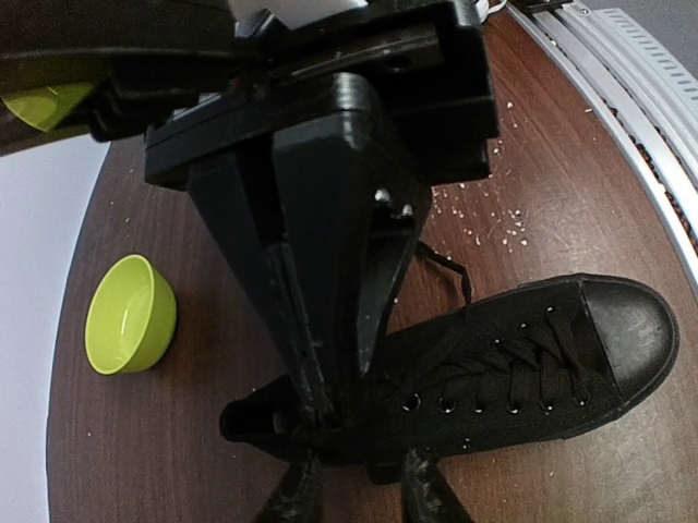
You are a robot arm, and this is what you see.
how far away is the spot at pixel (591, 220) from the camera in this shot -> 214 mm.
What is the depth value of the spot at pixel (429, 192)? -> 119 mm.
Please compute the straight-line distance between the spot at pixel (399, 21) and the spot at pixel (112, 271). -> 354 mm.
